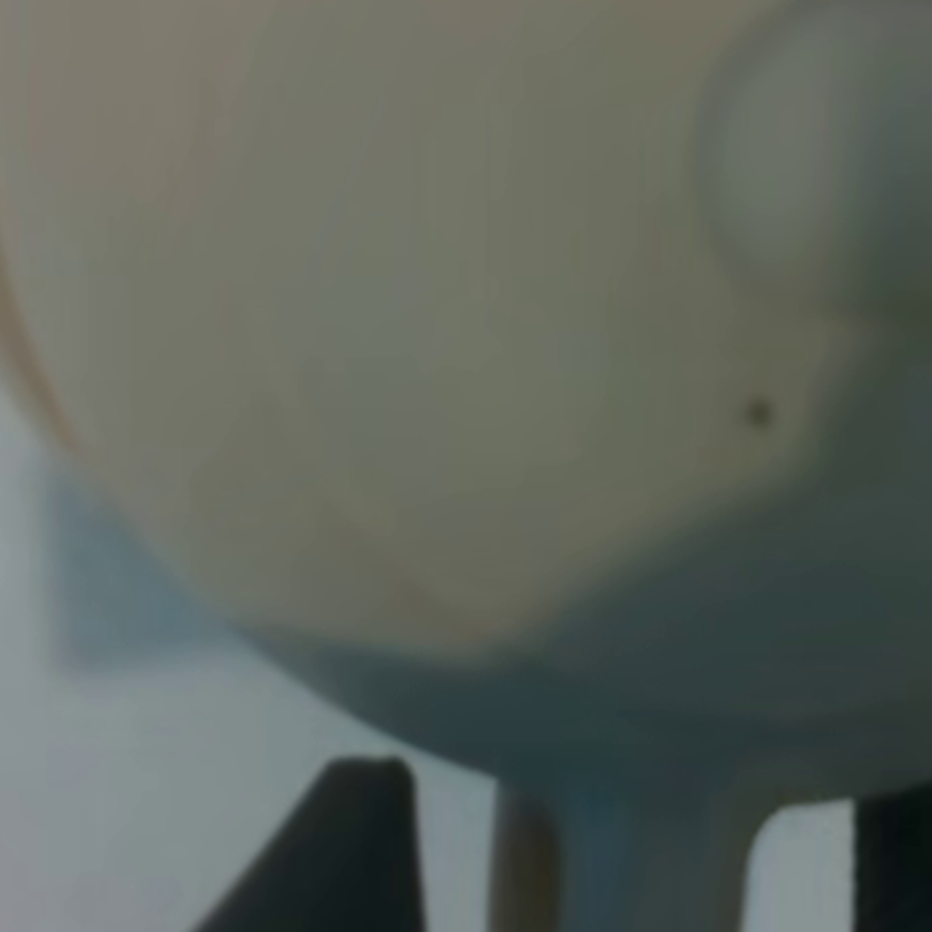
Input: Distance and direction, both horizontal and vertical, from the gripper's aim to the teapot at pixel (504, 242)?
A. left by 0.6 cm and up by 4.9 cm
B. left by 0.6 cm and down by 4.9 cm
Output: A
